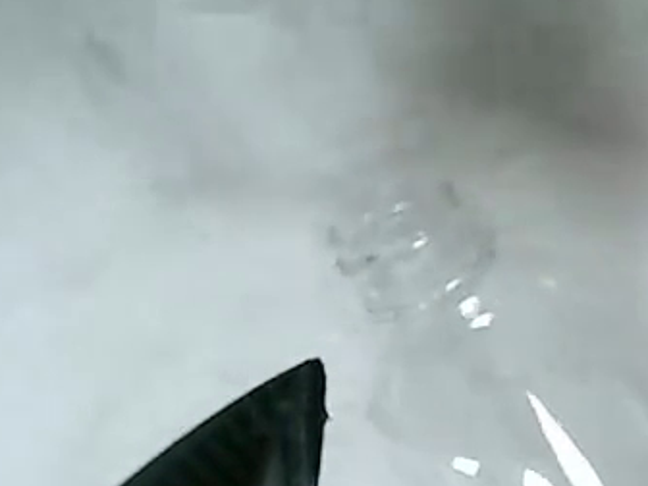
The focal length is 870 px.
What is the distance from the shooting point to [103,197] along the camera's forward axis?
156 millimetres

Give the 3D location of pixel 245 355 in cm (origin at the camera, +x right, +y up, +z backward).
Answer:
(-1.5, -2.1, -16.3)

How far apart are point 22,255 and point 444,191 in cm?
7.7

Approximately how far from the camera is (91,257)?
161 millimetres

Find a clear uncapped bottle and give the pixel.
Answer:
[496,421]

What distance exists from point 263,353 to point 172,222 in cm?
2.9

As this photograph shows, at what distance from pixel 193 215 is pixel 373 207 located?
3.2cm

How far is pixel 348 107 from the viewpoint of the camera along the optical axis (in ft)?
0.47

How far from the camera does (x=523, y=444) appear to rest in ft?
0.53

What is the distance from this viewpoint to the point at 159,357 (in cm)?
16.5

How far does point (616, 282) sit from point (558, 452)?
0.04 metres

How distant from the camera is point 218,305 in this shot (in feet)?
0.53

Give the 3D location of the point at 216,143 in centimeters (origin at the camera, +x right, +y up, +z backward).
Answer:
(-1.8, 1.7, -14.9)

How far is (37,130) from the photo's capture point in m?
0.15

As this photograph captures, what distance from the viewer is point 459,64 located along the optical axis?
138 millimetres
